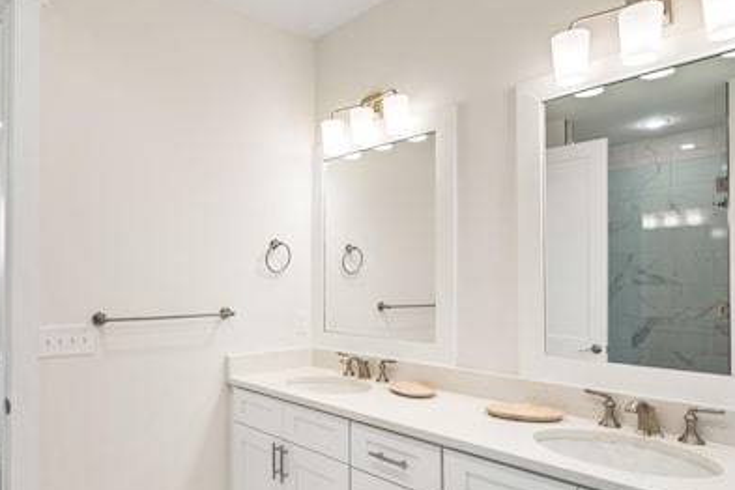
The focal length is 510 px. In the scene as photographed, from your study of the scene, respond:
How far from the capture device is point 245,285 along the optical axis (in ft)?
8.00

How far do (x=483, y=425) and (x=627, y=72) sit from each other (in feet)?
4.01

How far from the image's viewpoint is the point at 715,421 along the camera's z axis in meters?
1.61

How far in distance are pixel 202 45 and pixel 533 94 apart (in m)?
1.44

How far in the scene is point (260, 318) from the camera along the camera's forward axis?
2496 millimetres

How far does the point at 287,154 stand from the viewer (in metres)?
2.67

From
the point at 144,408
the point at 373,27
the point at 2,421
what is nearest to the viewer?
the point at 2,421

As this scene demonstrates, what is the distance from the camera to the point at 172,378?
211 cm

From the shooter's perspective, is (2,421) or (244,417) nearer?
(2,421)

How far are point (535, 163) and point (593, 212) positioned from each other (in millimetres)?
260

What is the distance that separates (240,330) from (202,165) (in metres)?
0.80

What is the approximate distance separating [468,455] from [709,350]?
2.53 feet

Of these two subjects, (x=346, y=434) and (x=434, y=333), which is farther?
(x=434, y=333)

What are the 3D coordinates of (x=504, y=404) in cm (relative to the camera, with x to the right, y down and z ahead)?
(47, 58, 192)

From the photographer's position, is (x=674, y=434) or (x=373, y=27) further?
(x=373, y=27)

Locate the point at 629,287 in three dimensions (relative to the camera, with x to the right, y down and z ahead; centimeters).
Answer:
(83, 15, 184)

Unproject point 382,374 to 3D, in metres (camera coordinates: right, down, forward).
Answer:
(0.05, 0.60, 2.36)

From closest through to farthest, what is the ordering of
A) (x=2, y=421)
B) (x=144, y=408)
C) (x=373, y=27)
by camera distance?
(x=2, y=421)
(x=144, y=408)
(x=373, y=27)

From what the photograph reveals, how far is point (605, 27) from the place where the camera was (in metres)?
1.90

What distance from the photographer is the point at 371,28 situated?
2593 millimetres

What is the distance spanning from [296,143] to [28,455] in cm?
189

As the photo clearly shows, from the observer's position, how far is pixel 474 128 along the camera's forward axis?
2209mm

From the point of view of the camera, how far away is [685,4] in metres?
1.75
